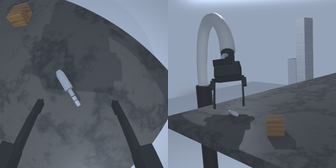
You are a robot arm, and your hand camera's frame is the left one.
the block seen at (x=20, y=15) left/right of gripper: left
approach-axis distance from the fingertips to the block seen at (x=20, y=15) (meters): 0.108
